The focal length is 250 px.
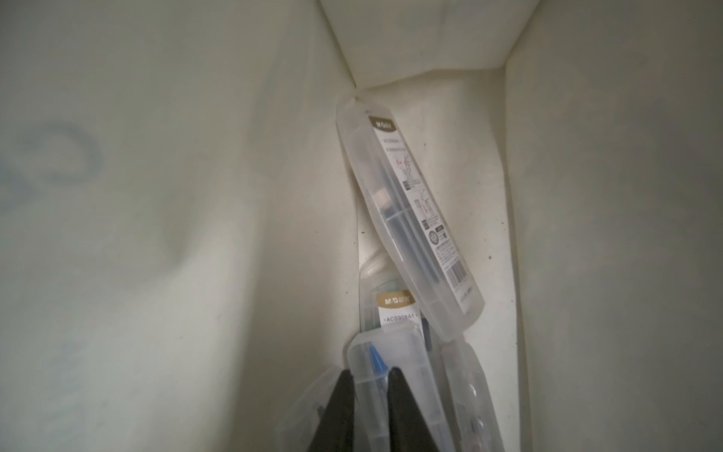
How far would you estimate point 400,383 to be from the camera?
0.084 m

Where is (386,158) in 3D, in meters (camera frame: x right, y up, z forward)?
(0.014, 0.044, 0.159)

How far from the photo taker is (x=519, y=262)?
0.584 ft

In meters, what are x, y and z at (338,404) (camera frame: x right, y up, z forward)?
(-0.008, -0.047, 0.075)

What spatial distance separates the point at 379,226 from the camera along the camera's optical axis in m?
0.164

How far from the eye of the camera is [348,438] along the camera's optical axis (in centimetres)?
7.0

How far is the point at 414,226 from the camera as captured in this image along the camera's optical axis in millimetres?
159

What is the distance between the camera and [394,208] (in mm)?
161

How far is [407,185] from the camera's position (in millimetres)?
163

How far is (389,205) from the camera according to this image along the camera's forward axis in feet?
0.529

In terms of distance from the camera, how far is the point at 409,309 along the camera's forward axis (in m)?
0.171
